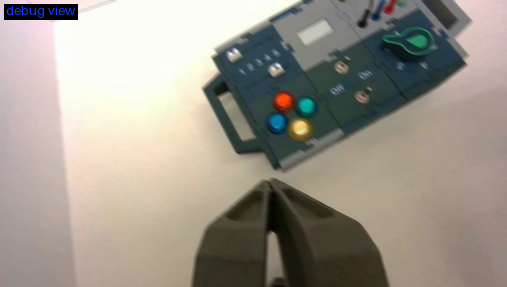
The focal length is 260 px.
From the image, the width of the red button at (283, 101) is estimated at 1.2 inches.
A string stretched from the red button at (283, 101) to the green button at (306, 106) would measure 1.3 inches.
